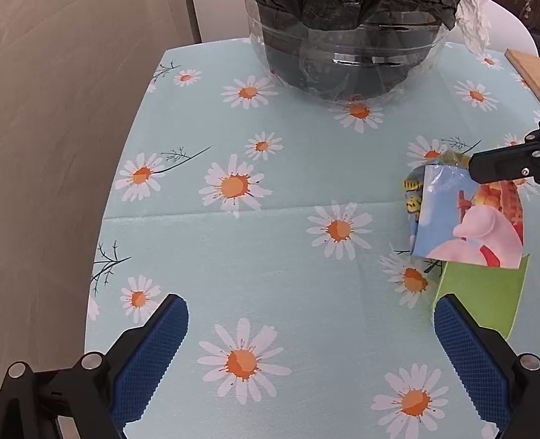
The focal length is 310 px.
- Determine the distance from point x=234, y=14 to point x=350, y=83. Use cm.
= 121.1
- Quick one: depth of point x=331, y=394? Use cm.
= 19.2
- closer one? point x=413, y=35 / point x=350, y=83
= point x=413, y=35
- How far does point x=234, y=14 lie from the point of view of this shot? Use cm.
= 115.6
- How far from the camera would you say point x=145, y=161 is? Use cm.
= 31.0
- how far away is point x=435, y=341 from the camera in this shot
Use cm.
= 19.8
